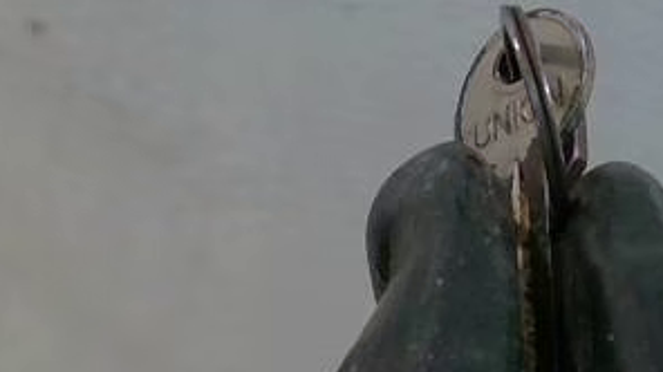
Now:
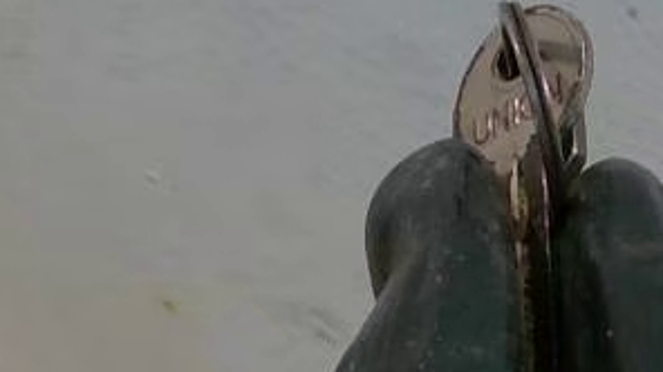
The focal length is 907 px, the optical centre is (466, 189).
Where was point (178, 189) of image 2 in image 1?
hidden
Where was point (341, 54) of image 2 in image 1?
out of view
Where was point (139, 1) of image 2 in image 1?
out of view
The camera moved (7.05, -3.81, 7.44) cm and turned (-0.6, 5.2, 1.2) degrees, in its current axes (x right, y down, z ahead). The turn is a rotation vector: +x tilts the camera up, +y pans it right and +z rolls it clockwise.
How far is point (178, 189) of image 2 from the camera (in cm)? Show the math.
Match in image 1: hidden, so can't triangulate
Estimated depth ≈ 32.1 cm
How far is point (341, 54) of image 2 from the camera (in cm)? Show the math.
Match in image 1: out of view, so can't triangulate
Estimated depth ≈ 26.9 cm
